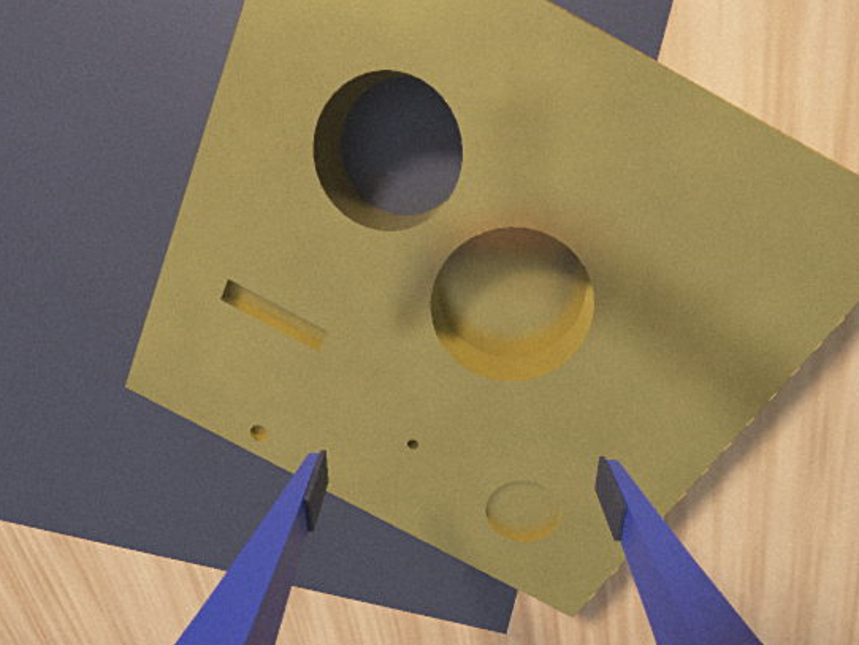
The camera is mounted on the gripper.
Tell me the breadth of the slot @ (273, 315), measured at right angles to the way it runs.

~0.9 centimetres.

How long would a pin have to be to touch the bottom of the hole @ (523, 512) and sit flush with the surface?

~0.4 centimetres.

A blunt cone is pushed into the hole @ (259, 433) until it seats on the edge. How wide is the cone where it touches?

~0.7 centimetres.

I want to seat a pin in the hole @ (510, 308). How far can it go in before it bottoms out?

~2.2 centimetres.

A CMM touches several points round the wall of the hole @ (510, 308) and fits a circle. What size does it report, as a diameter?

~5.3 centimetres.

